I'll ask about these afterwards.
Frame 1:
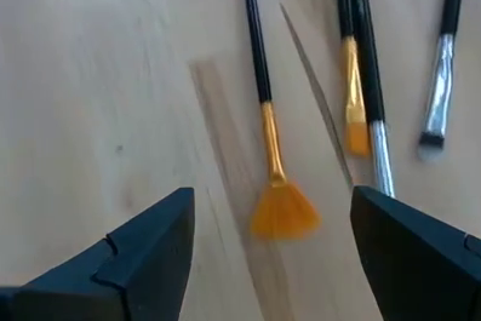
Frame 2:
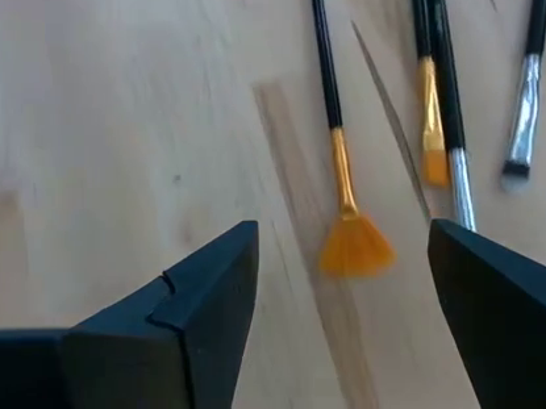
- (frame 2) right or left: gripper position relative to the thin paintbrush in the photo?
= left
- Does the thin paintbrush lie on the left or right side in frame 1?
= right
